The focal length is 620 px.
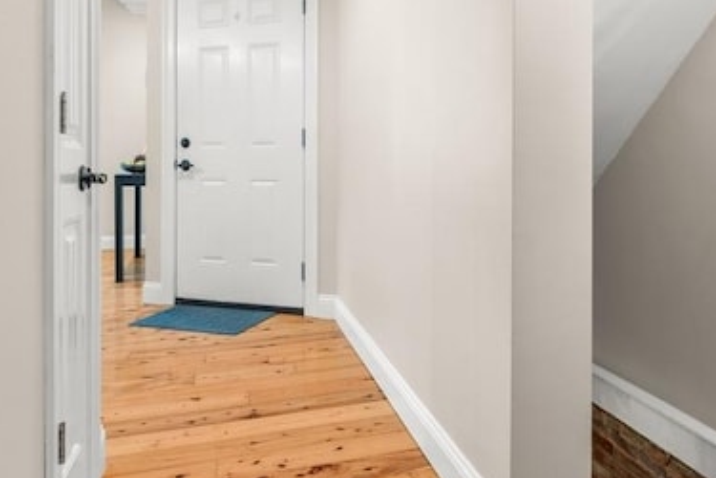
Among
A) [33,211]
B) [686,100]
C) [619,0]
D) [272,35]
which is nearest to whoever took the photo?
[33,211]

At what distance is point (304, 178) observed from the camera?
387cm

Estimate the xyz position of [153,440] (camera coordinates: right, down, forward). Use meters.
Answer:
(-0.68, 0.68, 2.29)

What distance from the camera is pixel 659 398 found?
2.84 meters

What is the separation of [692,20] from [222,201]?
2.91 metres

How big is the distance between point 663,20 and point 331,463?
200 cm

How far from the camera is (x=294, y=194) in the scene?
154 inches

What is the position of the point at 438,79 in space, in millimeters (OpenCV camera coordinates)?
(258, -509, 1921)

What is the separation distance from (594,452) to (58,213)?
310cm

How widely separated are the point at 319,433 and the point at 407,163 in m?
1.01

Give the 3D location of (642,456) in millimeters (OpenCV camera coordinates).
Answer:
(1396, 1052, 3027)

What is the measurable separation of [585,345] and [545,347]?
11 centimetres

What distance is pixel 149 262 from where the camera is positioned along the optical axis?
4300 mm

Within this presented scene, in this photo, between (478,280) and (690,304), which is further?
(690,304)

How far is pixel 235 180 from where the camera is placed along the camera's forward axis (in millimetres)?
4048

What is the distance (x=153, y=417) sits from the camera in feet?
8.13

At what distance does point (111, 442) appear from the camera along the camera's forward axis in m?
2.28

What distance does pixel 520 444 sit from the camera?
4.85 ft

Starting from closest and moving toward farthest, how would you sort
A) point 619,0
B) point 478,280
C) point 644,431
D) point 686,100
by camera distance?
point 478,280 → point 619,0 → point 686,100 → point 644,431

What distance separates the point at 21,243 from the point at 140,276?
13.5ft

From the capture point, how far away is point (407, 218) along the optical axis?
7.56 ft

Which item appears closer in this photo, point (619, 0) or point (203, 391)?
point (619, 0)

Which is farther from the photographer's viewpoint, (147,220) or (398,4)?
(147,220)
